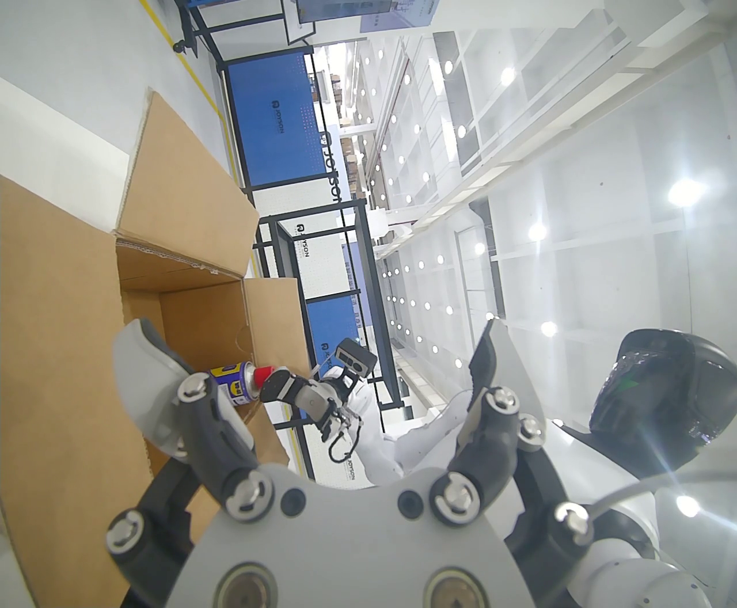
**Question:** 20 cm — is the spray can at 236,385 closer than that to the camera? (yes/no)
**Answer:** No

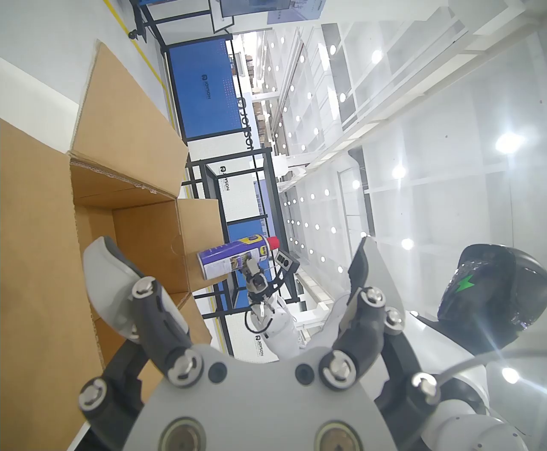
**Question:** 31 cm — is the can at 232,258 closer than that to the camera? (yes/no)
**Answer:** No

